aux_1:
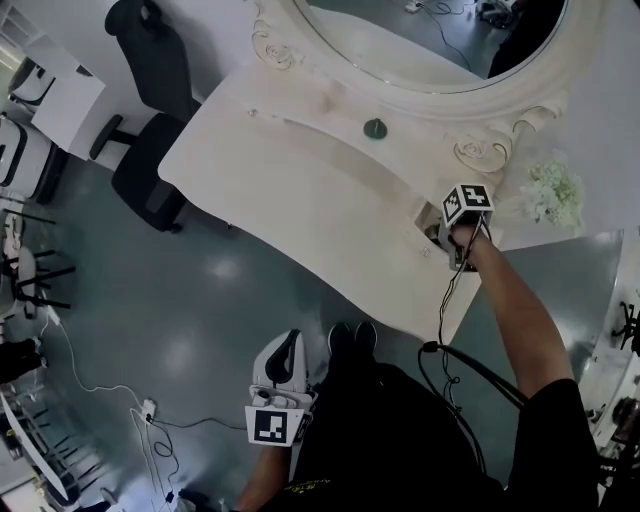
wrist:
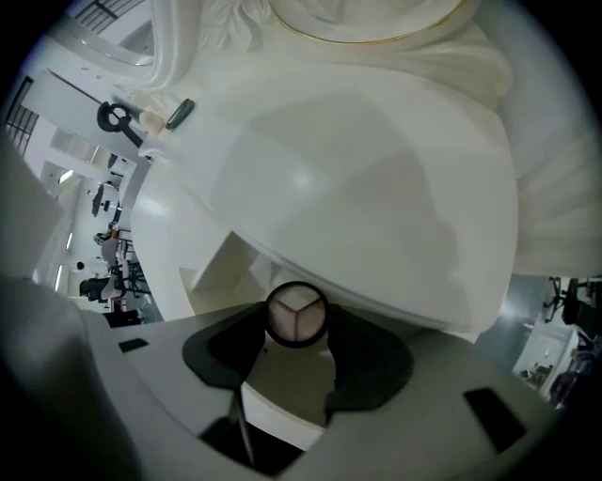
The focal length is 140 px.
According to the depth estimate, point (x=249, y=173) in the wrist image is 86 mm from the camera.
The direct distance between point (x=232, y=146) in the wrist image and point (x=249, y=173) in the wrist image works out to 37 mm.
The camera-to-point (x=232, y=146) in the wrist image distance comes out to 94 mm.
